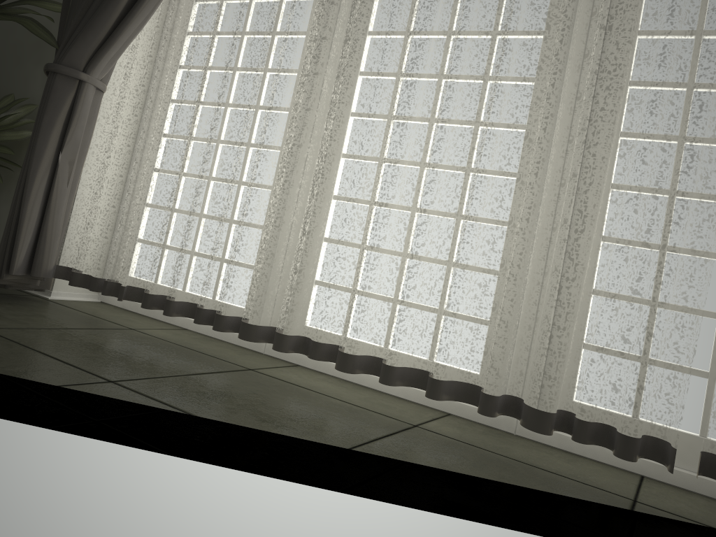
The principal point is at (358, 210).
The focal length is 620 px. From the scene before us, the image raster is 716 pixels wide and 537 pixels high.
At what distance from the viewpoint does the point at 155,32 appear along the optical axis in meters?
2.57

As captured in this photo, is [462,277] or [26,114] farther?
[26,114]

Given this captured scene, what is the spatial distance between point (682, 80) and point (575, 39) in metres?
0.31

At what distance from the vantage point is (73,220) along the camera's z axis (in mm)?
2664

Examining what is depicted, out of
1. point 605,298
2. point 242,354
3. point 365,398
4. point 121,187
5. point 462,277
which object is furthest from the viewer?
point 121,187

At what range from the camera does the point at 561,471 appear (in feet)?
5.33

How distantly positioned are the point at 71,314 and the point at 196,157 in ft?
2.57

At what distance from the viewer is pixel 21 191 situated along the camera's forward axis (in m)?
2.36

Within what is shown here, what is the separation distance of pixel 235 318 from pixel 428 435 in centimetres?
81

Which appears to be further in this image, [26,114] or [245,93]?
[26,114]

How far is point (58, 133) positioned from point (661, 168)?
2144 millimetres

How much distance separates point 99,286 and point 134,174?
0.47 metres

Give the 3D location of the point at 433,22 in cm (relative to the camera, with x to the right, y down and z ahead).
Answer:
(24, -59, 194)

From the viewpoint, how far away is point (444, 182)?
1.87 m

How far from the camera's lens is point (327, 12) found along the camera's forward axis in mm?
2144

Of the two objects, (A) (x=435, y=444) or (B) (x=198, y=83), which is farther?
(B) (x=198, y=83)

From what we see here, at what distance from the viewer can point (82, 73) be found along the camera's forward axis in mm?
2451

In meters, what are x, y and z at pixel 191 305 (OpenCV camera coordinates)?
(-0.62, 0.36, 2.30)

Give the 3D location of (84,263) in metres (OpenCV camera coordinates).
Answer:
(-1.12, 0.22, 2.52)

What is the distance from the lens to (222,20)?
2.38 metres

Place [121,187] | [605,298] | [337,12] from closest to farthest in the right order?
[605,298] < [337,12] < [121,187]

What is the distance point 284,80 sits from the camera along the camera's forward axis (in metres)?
2.19

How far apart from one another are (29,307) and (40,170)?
0.53 meters
